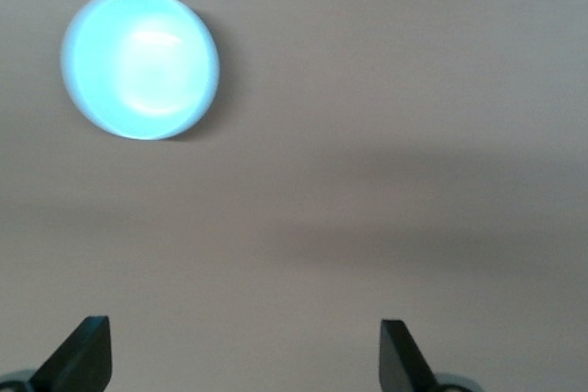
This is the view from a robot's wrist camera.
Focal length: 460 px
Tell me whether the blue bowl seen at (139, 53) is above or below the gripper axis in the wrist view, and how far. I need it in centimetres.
12.8 cm up
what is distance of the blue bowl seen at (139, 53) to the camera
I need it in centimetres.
40.8 cm
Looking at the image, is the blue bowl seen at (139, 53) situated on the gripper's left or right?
Left
